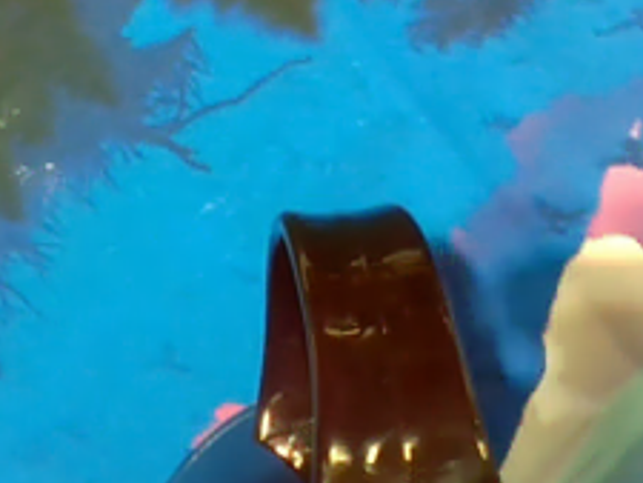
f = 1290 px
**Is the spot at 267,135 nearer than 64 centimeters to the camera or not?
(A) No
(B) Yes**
B

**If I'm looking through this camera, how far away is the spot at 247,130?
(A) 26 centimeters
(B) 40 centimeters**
B

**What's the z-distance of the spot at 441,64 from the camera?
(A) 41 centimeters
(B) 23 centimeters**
A

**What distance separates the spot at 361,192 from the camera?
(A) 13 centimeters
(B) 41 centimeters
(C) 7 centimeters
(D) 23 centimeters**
B

